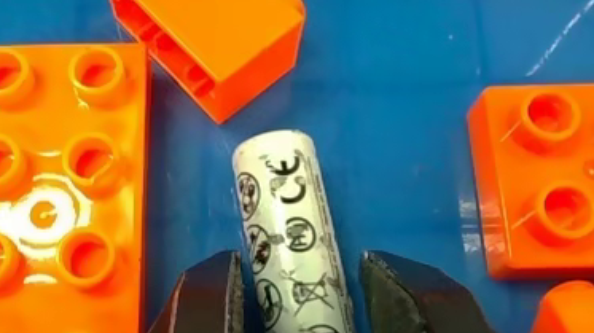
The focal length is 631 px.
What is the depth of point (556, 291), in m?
0.09
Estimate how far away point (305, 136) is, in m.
0.11
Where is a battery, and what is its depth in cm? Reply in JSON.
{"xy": [298, 289], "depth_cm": 9.8}
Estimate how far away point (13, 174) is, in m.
0.10
